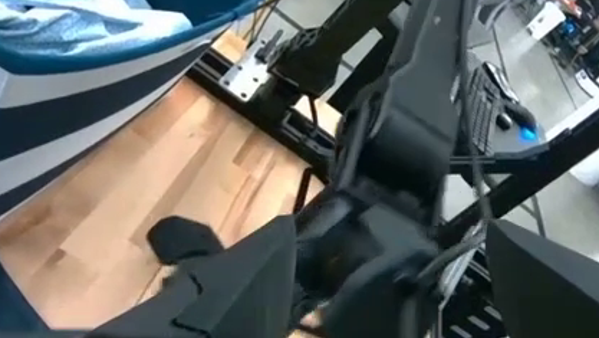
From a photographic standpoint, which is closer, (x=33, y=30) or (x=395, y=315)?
(x=395, y=315)

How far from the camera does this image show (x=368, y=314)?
0.759 ft

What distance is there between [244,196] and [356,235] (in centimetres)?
37.2

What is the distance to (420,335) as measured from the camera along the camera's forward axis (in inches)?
9.56

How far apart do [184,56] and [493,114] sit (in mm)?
932

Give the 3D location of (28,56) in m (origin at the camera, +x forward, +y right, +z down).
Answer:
(0.236, -0.130, -0.054)

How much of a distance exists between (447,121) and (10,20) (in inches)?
12.03

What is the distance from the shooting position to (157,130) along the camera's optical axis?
60.8 cm

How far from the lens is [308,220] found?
30.1 centimetres

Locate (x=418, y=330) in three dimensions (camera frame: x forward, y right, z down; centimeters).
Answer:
(24.2, 6.3, 8.5)

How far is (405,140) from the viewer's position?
0.29 m

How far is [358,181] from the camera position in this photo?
283mm

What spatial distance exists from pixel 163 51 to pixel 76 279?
243 mm

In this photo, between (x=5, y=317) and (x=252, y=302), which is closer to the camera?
(x=252, y=302)

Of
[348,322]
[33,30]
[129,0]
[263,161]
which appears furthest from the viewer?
[263,161]

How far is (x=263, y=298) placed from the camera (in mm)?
82

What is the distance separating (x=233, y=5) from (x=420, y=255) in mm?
425

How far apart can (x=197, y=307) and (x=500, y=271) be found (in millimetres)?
63

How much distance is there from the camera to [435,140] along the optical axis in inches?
11.60

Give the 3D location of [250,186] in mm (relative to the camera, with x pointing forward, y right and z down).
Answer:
(636, -63, 23)

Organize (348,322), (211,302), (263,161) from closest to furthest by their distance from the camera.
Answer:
(211,302) < (348,322) < (263,161)

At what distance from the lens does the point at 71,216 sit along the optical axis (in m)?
0.48
